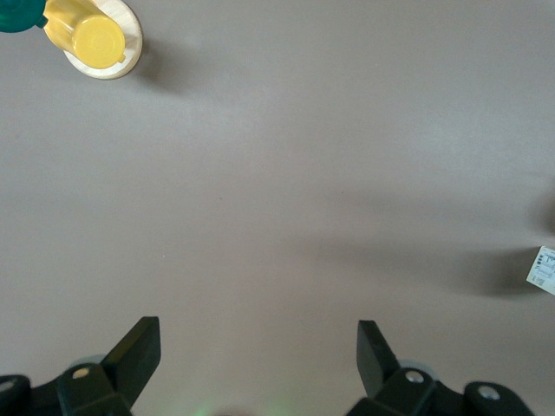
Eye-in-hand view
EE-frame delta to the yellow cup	Left by 23 cm, then up by 26 cm, then forward by 26 cm
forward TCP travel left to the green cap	16 cm
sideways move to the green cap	Left by 23 cm
